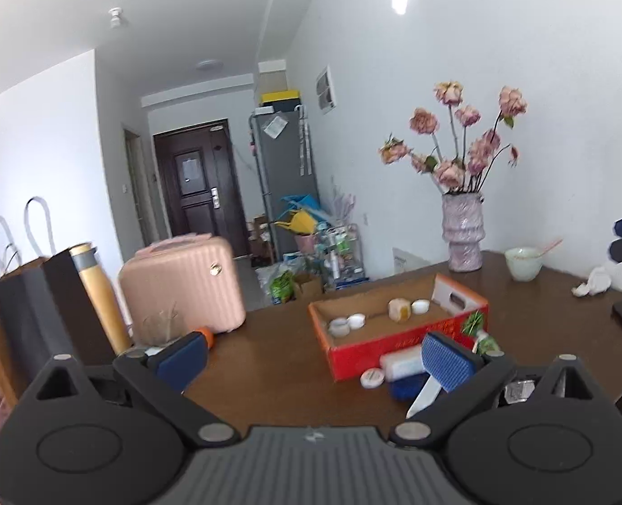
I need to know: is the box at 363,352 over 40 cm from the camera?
Yes.
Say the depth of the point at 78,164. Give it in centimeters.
235.9 cm.
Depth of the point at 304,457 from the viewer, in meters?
0.052 m.
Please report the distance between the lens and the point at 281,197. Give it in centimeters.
334.2 cm.
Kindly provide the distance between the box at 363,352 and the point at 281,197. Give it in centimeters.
290.8 cm.
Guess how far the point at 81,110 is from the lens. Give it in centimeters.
227.3 cm.
